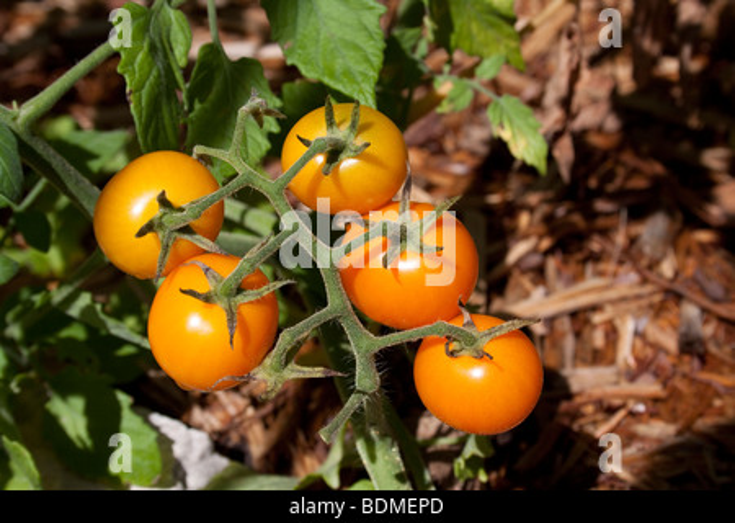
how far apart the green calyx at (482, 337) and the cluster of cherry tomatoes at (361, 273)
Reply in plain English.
I get 29 mm.
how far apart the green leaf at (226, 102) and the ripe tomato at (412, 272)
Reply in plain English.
I get 71 mm.
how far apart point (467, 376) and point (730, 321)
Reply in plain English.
I get 148 mm.
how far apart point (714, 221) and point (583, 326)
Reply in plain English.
I get 56 mm.
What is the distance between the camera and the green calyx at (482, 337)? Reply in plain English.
About 258 mm.
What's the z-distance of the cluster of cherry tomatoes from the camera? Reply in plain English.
Depth: 266 mm.
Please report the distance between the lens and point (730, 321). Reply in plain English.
I'd estimate 380 mm.
